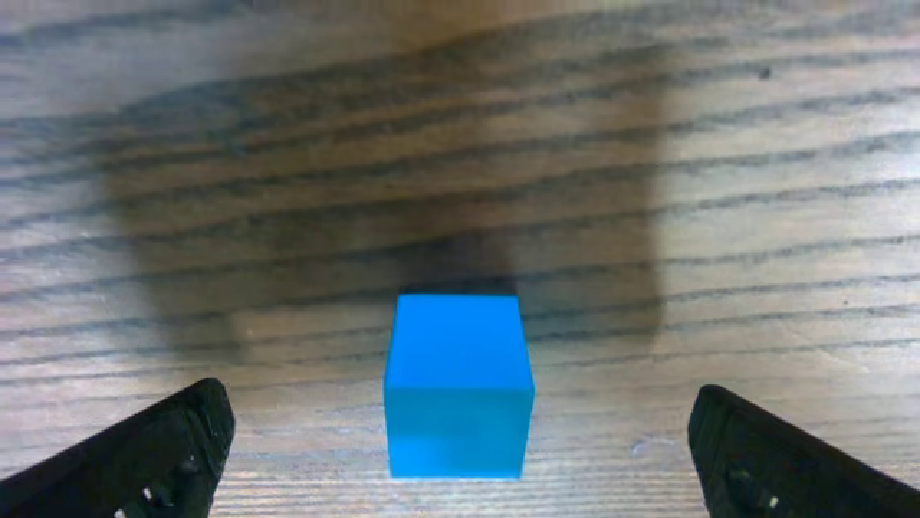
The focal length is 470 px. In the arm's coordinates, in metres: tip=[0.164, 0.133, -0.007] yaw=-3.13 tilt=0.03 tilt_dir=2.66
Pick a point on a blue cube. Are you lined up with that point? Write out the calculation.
Blue cube: at (457, 382)
Spot straight below the gripper: (459, 408)
Error right in the picture: about -0.001 m
Error up in the picture: about 0.019 m
Picture right, in the arm's axes = (cos(yaw), sin(yaw)) = (cos(-3.13), sin(-3.13)) = (-1.000, -0.012)
Picture up, in the arm's axes = (-sin(yaw), cos(yaw)) = (0.012, -1.000)
Move = error right * picture right + error up * picture up = -0.001 * (-1.000, -0.012) + 0.019 * (0.012, -1.000) = (0.001, -0.019) m
Goal = tip + move = (0.164, 0.133) + (0.001, -0.019) = (0.165, 0.114) m
Length of the move = sqrt(0.001^2 + (-0.019)^2) = 0.019 m
Lined up (within 0.02 m)? 0.019 < 0.02, so yes
